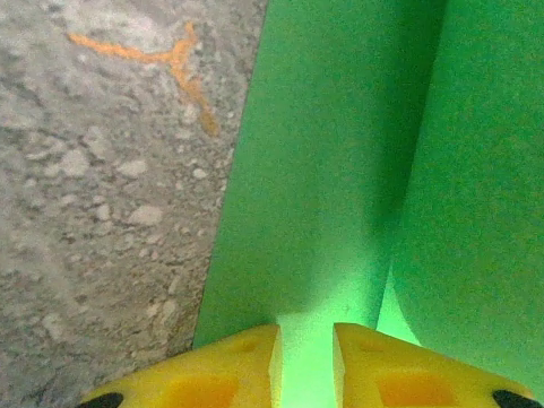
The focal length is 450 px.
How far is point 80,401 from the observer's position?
0.066 metres

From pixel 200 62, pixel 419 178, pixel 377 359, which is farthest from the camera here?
pixel 419 178

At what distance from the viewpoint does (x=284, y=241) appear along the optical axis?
0.080 metres

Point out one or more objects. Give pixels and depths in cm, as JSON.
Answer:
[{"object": "paper", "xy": [429, 136], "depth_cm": 9.3}]

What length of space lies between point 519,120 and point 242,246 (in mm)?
52

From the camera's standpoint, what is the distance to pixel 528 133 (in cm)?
7.1

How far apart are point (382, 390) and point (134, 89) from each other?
0.057 metres

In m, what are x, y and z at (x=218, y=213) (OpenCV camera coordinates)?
(-0.008, 0.001, 0.067)

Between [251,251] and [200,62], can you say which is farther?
[251,251]

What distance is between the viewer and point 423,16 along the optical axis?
78 mm

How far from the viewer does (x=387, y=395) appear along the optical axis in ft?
0.232

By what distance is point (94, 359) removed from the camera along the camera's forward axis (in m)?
0.065

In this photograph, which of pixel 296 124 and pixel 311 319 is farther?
pixel 311 319

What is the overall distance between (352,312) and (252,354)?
0.042m

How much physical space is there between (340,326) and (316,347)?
0.077 ft

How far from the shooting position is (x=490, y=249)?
0.082 metres

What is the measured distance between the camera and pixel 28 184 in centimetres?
4.6

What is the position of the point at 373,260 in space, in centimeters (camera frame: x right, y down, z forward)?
(2.5, 1.4, 10.8)
